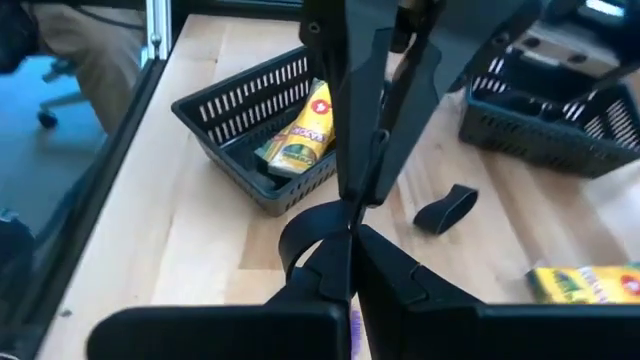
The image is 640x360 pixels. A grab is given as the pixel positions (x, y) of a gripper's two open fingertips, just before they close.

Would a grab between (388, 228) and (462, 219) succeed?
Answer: No

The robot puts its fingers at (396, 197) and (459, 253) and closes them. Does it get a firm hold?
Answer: Yes

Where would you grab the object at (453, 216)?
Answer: [[426, 195], [466, 233]]

